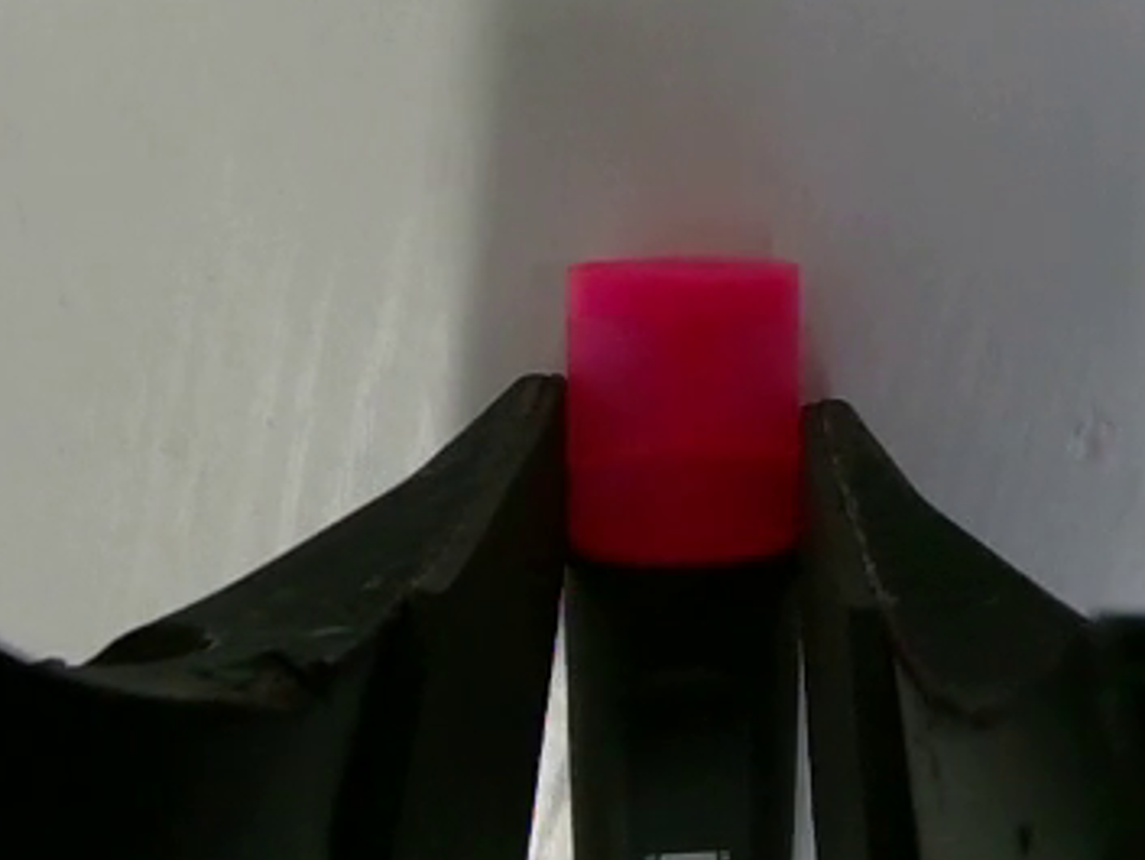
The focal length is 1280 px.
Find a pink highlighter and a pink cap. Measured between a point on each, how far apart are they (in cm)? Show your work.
Pink highlighter: at (686, 504), depth ~ 13.2 cm
Pink cap: at (679, 342), depth ~ 13.3 cm
Offset in the image plane ~ 1.7 cm
Depth offset = 13.3 - 13.2 = 0.1 cm
Straight-line distance = sqrt(offset in the image plane**2 + depth offset**2) = sqrt(1.7**2 + 0.1**2) = 1.7 cm
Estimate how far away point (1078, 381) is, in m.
0.15
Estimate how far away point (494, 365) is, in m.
0.15
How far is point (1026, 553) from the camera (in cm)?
15.4
